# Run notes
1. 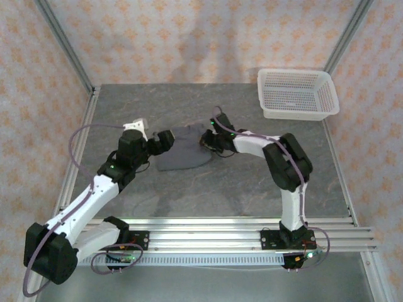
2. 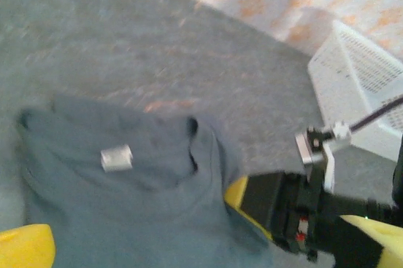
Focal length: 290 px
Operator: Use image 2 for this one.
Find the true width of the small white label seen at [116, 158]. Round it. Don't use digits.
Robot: Three centimetres.
